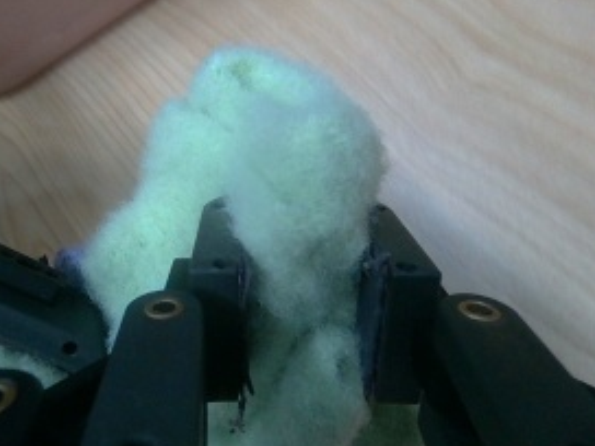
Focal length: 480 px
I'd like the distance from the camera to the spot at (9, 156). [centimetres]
About 21.9 centimetres

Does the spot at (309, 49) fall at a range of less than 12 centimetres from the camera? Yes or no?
No

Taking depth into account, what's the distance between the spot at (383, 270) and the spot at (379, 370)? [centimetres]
About 1.7 centimetres

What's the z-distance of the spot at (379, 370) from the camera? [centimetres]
About 8.1 centimetres

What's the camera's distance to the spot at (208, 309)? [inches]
About 2.9 inches

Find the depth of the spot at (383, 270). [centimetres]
About 8.0 centimetres

